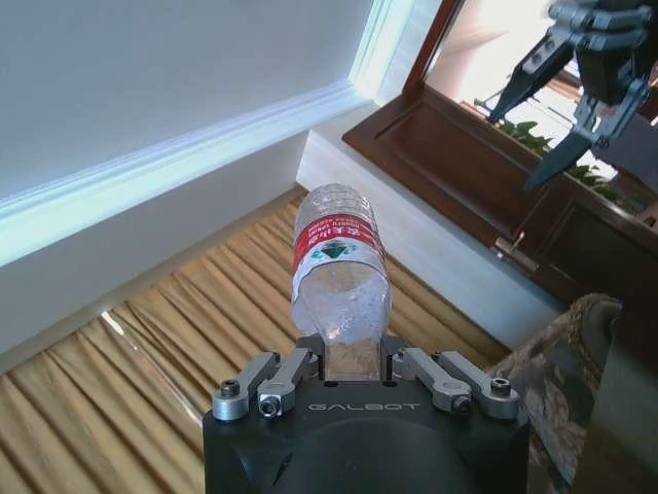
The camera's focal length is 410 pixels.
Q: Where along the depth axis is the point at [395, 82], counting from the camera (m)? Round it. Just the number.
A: 2.8
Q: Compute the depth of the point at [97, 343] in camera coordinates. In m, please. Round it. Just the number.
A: 2.1
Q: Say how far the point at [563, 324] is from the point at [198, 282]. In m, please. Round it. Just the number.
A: 2.0
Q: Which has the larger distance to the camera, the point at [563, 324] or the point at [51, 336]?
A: point at [51, 336]
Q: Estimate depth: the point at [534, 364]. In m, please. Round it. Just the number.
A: 1.2
